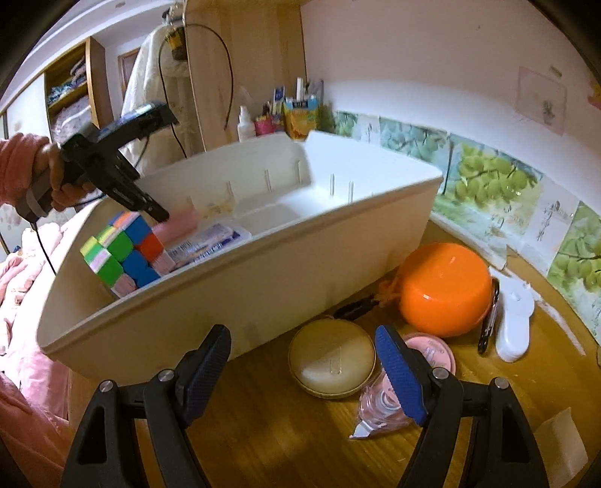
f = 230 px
Q1. What's the as-the-crow-flies distance from the point at column 127, row 195 to the white bin near column 240, row 285? Tell me briefly.
A1. 0.199m

Q2. Determine whether the white bin near column 240, row 285 or the point at column 365, row 189 is closer to the camera. Tell me briefly.
A2. Looks like the white bin near column 240, row 285.

Q3. Is it the case that the point at column 415, row 130 is closer to the camera than the point at column 127, row 195? Reply YES or NO.
A3. NO.

